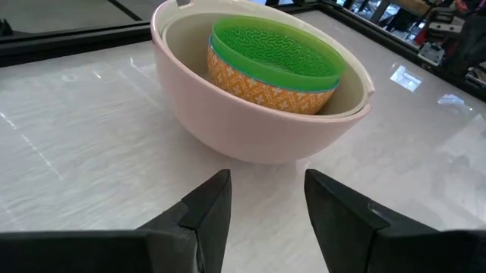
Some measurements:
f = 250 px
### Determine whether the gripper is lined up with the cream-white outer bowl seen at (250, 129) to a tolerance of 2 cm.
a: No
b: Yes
b

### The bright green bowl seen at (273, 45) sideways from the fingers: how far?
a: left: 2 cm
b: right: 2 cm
b

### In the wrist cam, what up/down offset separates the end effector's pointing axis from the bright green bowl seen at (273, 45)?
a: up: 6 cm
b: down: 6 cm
a

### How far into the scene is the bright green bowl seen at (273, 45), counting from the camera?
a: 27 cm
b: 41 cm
a

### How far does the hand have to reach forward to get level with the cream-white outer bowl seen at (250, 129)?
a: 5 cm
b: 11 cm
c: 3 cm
a

